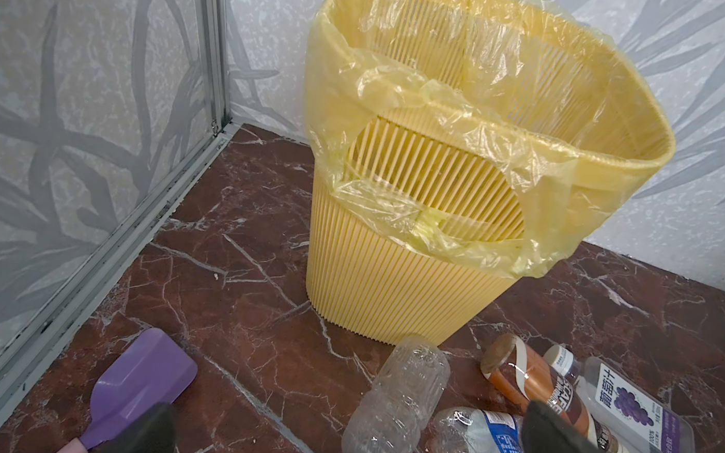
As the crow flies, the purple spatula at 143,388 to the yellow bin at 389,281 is 25.0 centimeters.
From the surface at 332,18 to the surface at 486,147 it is 13.3 centimeters.
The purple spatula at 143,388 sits 31.9 centimeters from the camera.
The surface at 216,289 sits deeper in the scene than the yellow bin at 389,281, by 9.3 centimeters.
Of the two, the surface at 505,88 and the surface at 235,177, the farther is the surface at 235,177.
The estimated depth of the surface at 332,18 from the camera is 23.1 centimeters.
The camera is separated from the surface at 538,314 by 51.1 centimeters.
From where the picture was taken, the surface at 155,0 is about 42.8 centimeters away.
